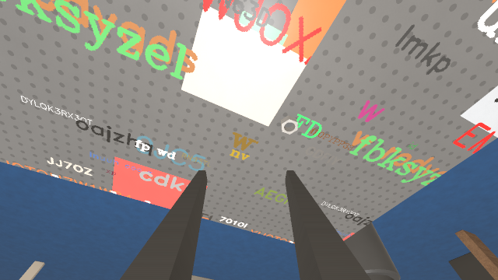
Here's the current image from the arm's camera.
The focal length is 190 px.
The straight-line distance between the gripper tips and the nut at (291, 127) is 6.6 centimetres.
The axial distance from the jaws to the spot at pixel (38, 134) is 6.4 centimetres.
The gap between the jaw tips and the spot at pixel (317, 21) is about 10.7 centimetres.
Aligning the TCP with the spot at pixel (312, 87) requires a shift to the right.
